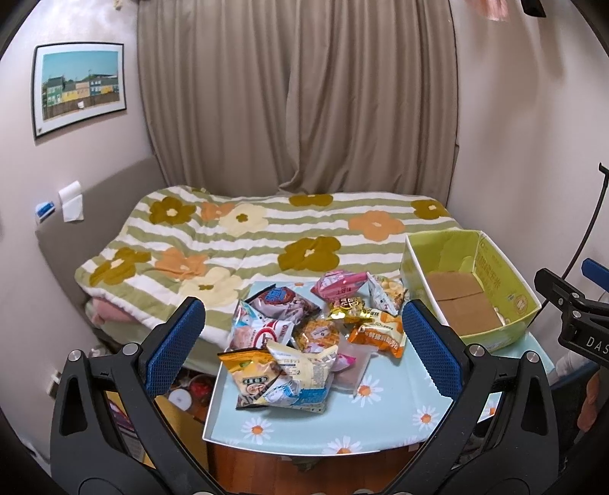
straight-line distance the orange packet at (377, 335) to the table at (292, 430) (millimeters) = 243
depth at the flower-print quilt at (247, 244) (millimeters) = 1129
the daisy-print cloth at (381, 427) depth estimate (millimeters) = 284
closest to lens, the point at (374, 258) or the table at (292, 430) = table at (292, 430)
